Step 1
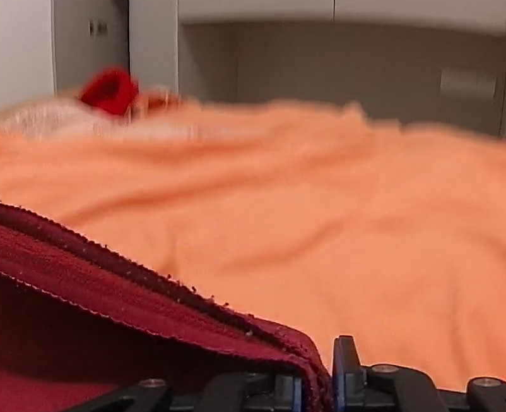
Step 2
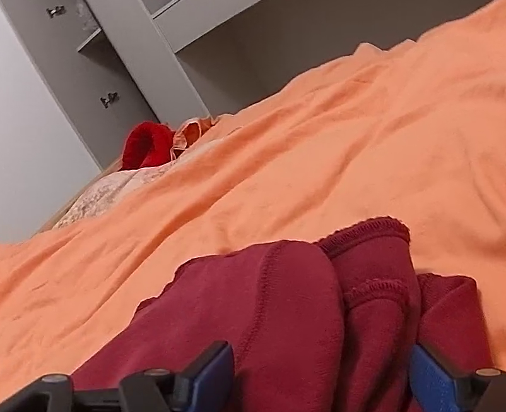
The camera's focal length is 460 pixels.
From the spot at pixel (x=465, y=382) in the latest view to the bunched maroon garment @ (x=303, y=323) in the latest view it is 7.2 cm.
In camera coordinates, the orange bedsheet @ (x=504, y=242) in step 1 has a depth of 28.6 cm.
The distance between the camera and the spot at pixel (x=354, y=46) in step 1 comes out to 212.4 cm.
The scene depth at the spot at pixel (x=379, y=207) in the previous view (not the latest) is 38.7 cm.
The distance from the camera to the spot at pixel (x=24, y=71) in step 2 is 198.8 cm.
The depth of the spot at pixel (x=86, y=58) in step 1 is 215.3 cm.
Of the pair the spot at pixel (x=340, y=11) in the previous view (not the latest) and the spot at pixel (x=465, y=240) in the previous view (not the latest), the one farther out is the spot at pixel (x=340, y=11) in the previous view (not the latest).
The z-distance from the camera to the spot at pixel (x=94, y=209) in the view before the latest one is 41.1 cm.
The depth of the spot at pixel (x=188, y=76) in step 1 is 205.9 cm.
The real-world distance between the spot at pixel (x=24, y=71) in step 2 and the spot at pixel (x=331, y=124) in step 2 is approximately 199.6 cm.
